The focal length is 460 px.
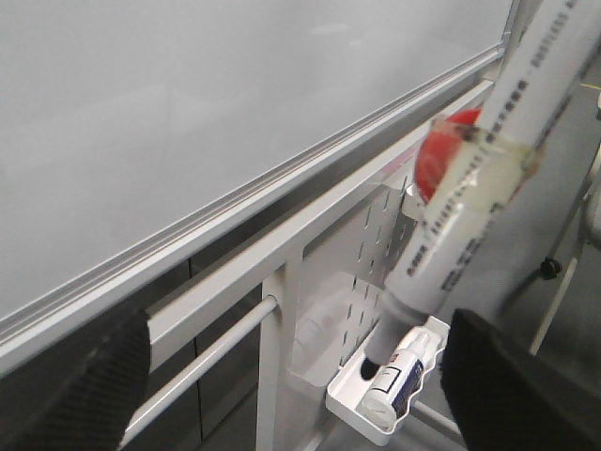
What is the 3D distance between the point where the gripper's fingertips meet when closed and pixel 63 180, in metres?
0.100

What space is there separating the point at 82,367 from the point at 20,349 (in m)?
0.101

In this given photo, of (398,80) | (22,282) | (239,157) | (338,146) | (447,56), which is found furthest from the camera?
(447,56)

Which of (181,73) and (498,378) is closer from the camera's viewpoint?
(498,378)

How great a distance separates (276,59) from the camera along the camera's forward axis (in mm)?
233

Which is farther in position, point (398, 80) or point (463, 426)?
point (398, 80)

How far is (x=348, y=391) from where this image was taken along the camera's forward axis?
538 mm

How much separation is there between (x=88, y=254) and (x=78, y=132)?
0.048 metres

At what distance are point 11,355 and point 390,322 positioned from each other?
0.427 ft

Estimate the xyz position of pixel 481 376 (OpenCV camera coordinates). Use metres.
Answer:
(0.038, 0.035, 0.097)

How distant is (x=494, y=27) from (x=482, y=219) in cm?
53.3

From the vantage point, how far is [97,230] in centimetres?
17.8

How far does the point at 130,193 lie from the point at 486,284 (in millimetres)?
1396

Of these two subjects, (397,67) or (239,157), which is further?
(397,67)

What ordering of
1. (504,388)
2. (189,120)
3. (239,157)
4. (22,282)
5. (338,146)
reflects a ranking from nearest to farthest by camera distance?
(504,388) → (22,282) → (189,120) → (239,157) → (338,146)

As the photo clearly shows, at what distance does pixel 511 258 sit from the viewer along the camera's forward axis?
1.519m

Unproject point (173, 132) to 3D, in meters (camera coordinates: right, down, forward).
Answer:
(-0.053, -0.030, 0.191)

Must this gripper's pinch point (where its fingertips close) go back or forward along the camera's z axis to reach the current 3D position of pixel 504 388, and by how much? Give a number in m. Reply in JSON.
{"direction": "back", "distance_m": 0.027}

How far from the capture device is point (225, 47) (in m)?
0.201

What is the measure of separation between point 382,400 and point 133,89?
1.469 feet

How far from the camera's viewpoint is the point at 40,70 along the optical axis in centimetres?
14.0

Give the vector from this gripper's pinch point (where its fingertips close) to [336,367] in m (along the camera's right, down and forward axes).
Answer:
(0.042, 0.157, 0.430)

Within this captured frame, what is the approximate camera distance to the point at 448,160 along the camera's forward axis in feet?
0.361

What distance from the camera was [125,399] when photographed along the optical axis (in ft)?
0.330

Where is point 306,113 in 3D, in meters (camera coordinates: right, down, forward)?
(0.003, -0.055, 0.272)

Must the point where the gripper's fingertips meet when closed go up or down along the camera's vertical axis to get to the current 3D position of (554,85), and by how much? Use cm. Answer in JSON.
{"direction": "up", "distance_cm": 5.8}

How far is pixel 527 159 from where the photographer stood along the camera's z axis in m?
0.101
